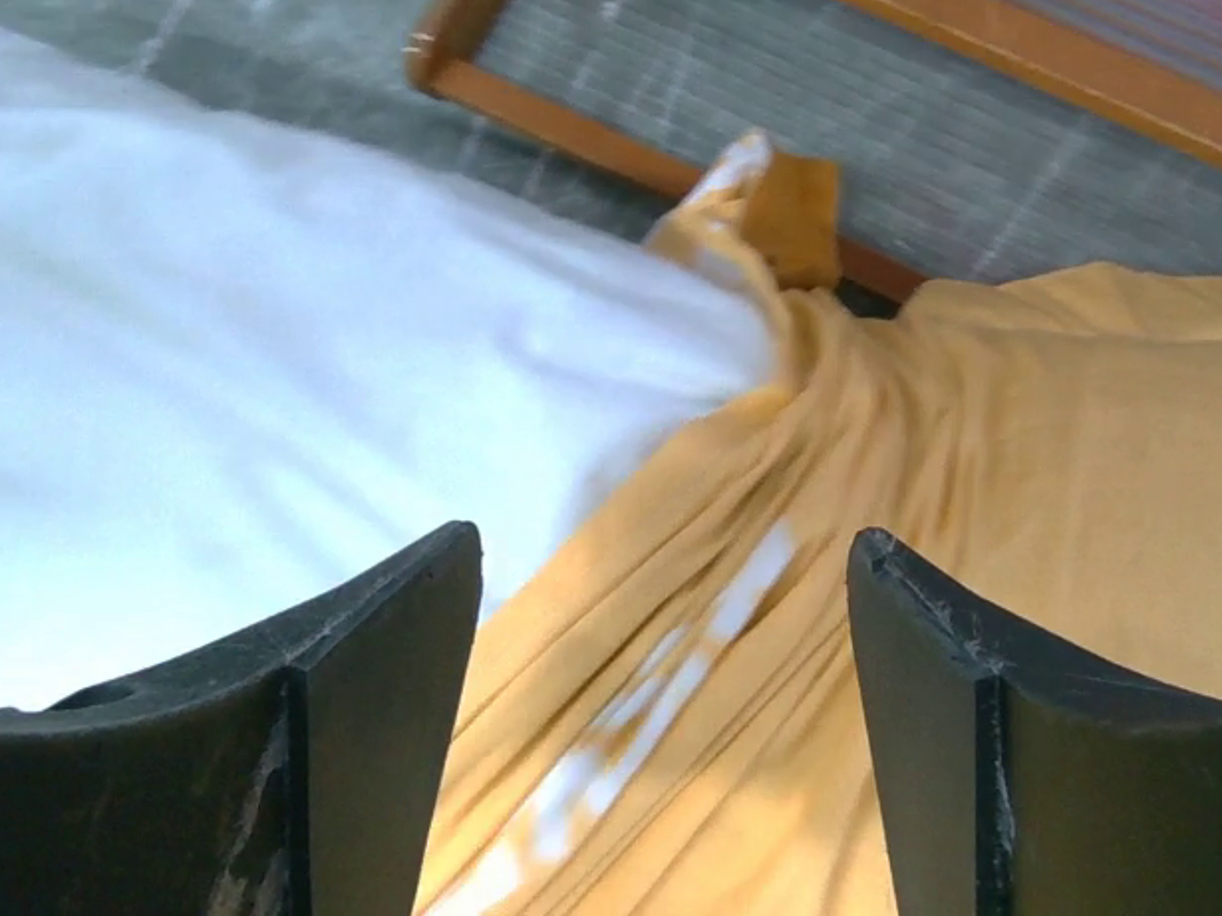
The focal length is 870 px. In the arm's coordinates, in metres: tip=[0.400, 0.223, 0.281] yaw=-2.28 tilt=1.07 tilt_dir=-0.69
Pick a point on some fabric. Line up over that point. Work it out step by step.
Fabric: at (1201, 459)
Spot straight below the gripper: (680, 558)
Error right in the image ≈ 0.148 m
Error up in the image ≈ 0.032 m
Image right, in the arm's axes = (cos(yaw), sin(yaw)) = (cos(-2.28), sin(-2.28)) = (-0.651, -0.759)
Image up, in the arm's axes = (-sin(yaw), cos(yaw)) = (0.759, -0.651)
Move = error right × image right + error up × image up = 0.148 × (-0.651, -0.759) + 0.032 × (0.759, -0.651) = (-0.072, -0.133) m
New position = tip + move = (0.400, 0.223) + (-0.072, -0.133) = (0.328, 0.090) m
Length of the move = √((-0.072)² + (-0.133)²) = 0.151 m
Lined up already (within 0.02 m)? 0.151 ≥ 0.02, so no
